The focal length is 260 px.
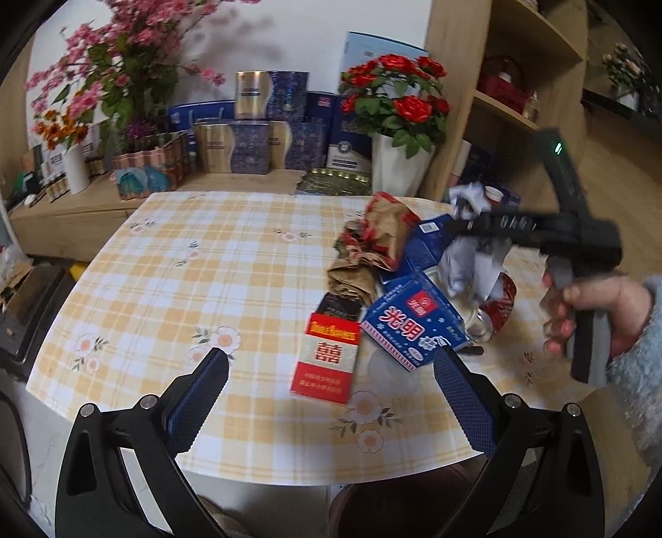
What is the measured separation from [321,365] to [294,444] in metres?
0.084

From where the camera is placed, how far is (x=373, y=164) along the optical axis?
64.5cm

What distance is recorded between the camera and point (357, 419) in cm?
22.8

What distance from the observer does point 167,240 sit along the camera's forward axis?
0.389m

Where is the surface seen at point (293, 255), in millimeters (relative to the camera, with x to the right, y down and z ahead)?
(-58, -31, 404)

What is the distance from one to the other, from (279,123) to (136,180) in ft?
1.481

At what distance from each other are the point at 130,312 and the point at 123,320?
17 millimetres

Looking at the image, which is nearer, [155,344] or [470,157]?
[155,344]

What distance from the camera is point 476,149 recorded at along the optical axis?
765 mm

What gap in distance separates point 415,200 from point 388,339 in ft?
1.587

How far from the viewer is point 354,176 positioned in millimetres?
776

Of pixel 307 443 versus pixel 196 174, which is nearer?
pixel 307 443

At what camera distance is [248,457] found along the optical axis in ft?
0.598

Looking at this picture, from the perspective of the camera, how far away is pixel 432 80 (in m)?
0.433

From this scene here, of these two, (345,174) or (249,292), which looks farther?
(345,174)

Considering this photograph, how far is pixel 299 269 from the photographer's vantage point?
0.382 meters

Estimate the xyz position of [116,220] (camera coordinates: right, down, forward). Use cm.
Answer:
(-65.3, -16.7, 56.6)

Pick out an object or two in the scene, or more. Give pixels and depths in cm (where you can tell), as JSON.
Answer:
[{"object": "red cigarette pack", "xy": [328, 358], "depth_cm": 24.2}, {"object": "red can", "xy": [503, 300]}, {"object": "table", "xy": [166, 290], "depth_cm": 30.9}, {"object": "blue carton", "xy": [414, 323], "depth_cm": 23.6}]
